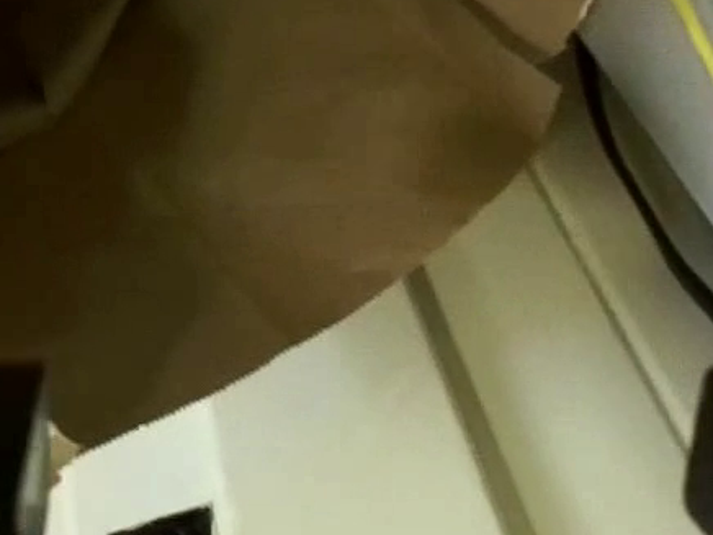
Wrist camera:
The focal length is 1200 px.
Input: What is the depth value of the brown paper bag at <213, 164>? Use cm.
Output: 43.7 cm
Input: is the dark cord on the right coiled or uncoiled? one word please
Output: uncoiled
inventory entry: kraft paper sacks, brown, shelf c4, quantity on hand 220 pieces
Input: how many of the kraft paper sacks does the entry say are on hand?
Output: 220 pieces
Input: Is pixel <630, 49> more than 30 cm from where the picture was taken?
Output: yes
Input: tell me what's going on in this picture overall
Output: a big piece of brown papery material fills the upper left, very close to the camera. behind it is a pale cream surface with darker lines running across it. there's a dark cord on the right and a bit of yellow in the top right corner.
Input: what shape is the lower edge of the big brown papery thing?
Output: it's a long rounded curve.
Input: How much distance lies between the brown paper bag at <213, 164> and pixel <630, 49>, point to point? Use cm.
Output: 14.9 cm
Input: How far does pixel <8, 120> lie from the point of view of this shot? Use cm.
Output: 42.8 cm
